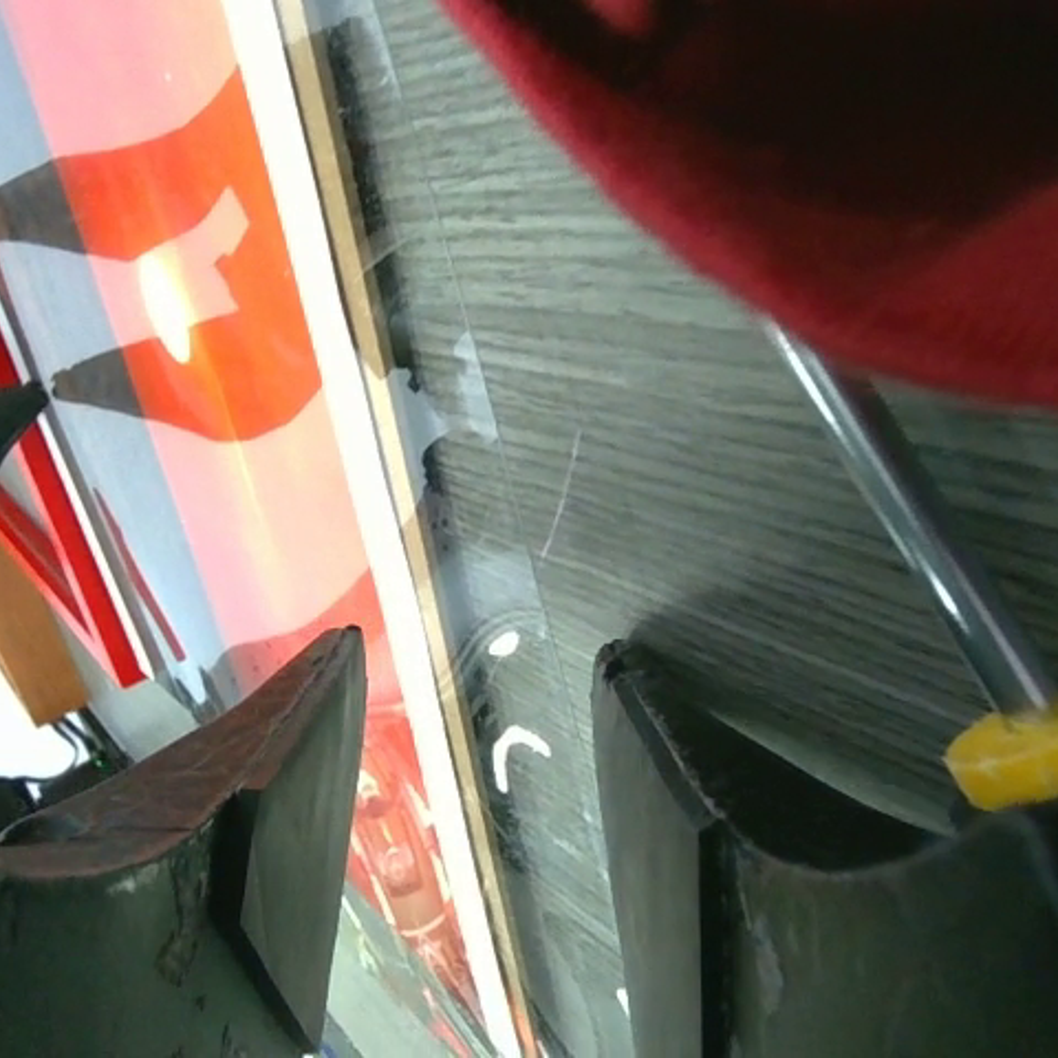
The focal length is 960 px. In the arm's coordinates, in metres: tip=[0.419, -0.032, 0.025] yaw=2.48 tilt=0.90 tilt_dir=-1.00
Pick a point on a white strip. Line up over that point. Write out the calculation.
White strip: pixel (283, 120)
Spot straight below the gripper: (556, 610)
Gap right in the image ~ -0.061 m
Gap up in the image ~ 0.068 m
Image right, in the arm's axes = (cos(yaw), sin(yaw)) = (cos(2.48), sin(2.48)) = (-0.789, 0.614)
Image up, in the arm's axes = (-sin(yaw), cos(yaw)) = (-0.614, -0.789)
Move = gap right * image right + gap up * image up = -0.061 * (-0.789, 0.614) + 0.068 * (-0.614, -0.789) = (0.006, -0.091) m
New position = tip + move = (0.419, -0.032) + (0.006, -0.091) = (0.425, -0.123) m
Distance to move = sqrt(0.006**2 + (-0.091)**2) = 0.091 m
Lined up before the move (within 0.02 m)? 0.091 >= 0.02, so no
